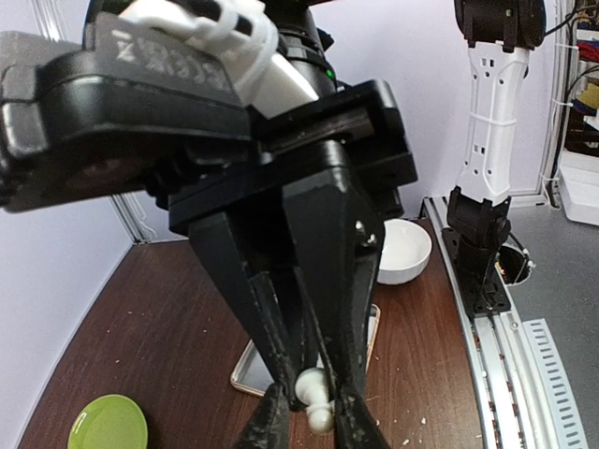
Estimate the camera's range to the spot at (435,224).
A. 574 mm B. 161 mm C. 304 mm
A
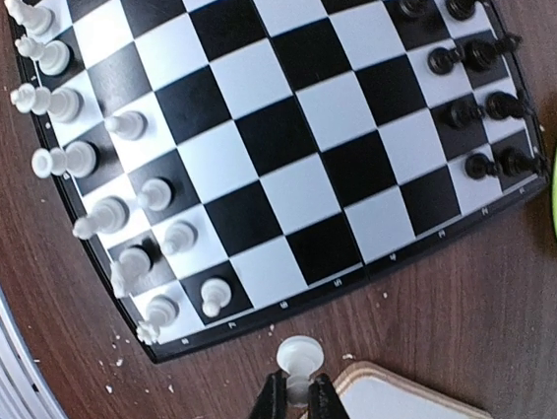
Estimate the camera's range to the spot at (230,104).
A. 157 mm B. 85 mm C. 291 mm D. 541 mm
A
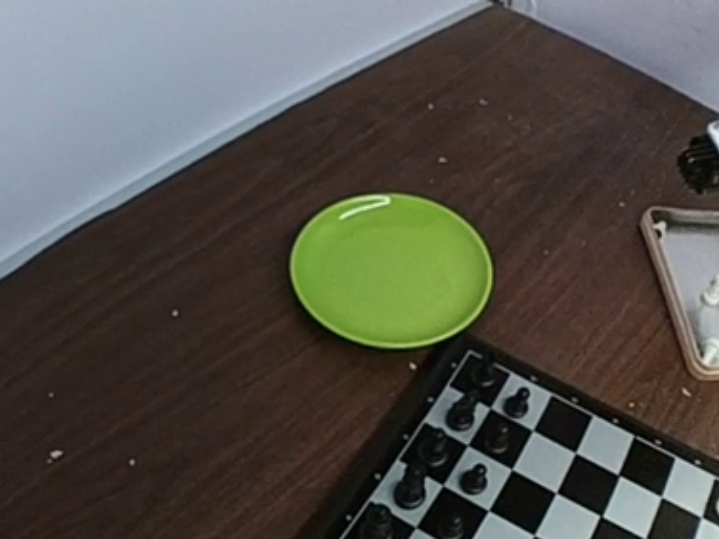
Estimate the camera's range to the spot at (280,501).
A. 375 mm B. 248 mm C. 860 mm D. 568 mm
A
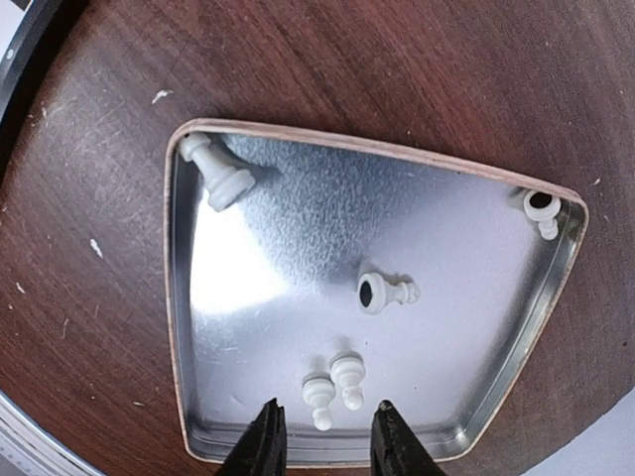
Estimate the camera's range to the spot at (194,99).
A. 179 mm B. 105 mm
B
